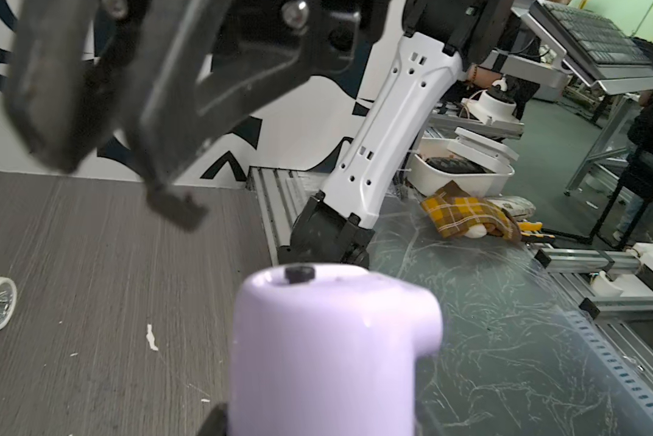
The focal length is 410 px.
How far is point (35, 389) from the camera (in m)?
0.371
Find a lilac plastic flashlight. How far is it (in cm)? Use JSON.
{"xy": [335, 328], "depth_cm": 6.4}
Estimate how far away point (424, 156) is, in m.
0.904
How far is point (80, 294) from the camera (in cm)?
46.4
